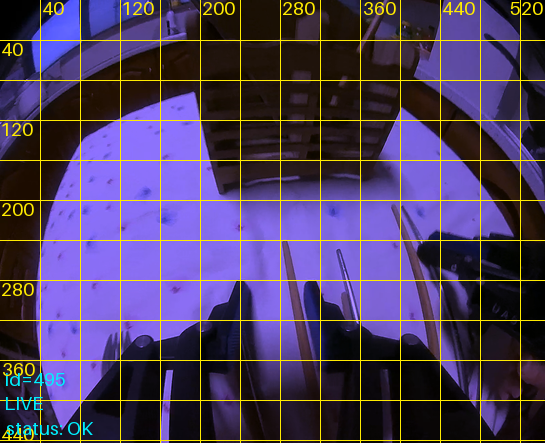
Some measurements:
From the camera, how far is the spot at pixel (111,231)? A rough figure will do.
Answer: Approx. 130 mm
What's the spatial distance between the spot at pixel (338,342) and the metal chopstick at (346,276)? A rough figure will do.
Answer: Approx. 60 mm
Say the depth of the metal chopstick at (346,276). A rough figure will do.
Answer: Approx. 121 mm
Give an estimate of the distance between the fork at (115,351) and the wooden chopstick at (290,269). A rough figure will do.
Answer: Approx. 124 mm
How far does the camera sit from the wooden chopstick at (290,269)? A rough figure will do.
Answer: Approx. 123 mm
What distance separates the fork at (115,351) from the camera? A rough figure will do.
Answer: Approx. 86 mm
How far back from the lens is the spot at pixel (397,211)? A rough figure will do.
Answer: Approx. 151 mm
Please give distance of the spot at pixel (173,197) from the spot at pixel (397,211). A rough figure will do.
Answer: Approx. 178 mm
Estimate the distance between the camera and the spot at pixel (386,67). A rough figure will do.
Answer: Approx. 83 mm
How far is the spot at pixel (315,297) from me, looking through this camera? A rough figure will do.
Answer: Approx. 97 mm
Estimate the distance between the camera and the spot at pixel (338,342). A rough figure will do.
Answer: Approx. 67 mm
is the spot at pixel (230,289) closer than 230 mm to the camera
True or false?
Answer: True
